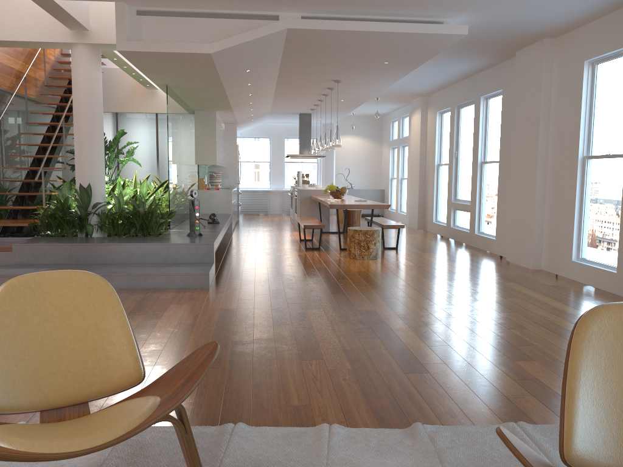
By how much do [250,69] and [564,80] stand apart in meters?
3.63

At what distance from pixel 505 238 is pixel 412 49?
3019 millimetres

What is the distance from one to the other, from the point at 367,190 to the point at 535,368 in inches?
455

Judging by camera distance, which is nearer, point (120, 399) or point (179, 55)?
point (120, 399)

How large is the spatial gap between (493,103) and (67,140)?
7689 millimetres

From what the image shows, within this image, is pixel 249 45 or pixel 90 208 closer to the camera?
pixel 249 45

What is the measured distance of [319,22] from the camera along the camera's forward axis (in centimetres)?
523

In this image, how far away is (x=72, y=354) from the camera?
2.01 m

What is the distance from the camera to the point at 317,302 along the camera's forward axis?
475cm

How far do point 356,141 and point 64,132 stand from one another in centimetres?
883

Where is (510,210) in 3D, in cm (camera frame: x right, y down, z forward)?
(261, -30, 707)

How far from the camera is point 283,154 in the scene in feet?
50.2

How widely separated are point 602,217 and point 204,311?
161 inches

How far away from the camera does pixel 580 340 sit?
5.30 feet

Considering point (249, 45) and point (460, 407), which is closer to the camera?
point (460, 407)

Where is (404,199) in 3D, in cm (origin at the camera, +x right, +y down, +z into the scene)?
(223, -83, 1296)

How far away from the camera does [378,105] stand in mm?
12383

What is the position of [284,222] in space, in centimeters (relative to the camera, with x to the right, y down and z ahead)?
(-63, -25, 1248)

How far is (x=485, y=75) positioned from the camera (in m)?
8.13

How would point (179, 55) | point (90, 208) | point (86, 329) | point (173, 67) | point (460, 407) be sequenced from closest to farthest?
point (86, 329), point (460, 407), point (179, 55), point (173, 67), point (90, 208)

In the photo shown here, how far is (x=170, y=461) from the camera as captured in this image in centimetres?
211

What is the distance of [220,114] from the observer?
1042 centimetres

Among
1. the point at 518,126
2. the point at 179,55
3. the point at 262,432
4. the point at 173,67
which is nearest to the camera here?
the point at 262,432
